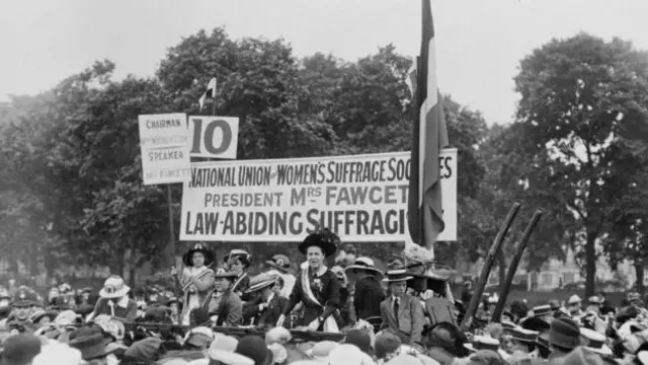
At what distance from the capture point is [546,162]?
44312 millimetres

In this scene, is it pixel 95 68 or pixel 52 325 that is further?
pixel 95 68

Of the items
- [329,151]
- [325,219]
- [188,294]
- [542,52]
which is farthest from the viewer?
[542,52]

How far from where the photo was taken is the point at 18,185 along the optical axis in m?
46.5

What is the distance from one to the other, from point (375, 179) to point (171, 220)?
372 cm

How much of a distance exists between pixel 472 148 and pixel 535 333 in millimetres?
35697

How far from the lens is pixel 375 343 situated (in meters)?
7.39

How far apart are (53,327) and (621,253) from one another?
36.2 metres

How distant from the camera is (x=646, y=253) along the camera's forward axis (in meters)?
41.2

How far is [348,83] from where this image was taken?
1727 inches

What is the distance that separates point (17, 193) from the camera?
4716cm

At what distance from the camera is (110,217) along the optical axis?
36406 mm

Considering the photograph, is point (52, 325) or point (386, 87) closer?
point (52, 325)

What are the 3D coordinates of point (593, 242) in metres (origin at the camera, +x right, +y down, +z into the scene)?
(11.75, 2.62, 43.72)

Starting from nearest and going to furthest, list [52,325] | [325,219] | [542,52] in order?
[52,325], [325,219], [542,52]

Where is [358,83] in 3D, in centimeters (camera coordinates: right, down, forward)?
(151, -427, 4347)

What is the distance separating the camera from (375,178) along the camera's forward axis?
14.9 meters

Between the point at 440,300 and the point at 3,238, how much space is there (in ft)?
140

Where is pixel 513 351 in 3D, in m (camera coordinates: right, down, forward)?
(1.59, 1.41, 8.41)

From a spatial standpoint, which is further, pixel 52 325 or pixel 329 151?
pixel 329 151

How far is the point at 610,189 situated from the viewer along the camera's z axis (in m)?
43.1

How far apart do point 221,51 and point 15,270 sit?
30206mm

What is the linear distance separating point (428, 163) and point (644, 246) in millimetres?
30512
